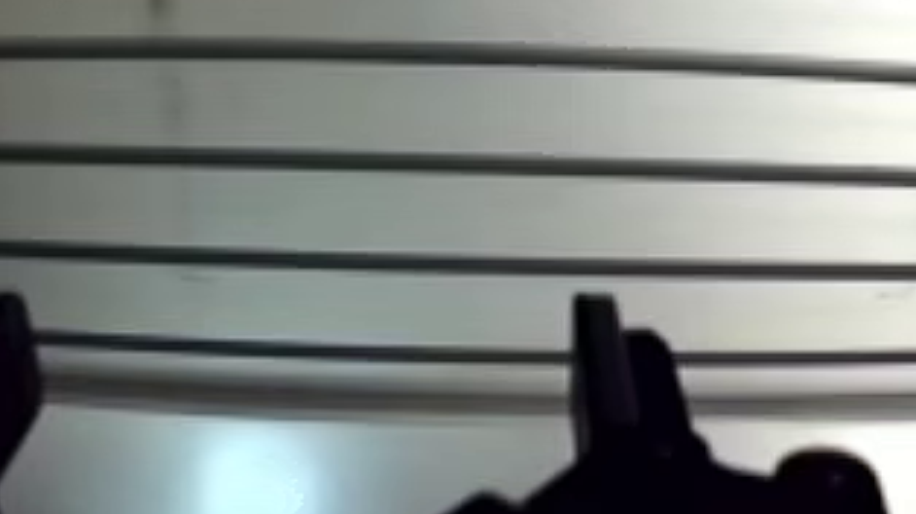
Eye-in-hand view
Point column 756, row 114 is 0.0 cm above the table.
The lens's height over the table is 43.5 cm.
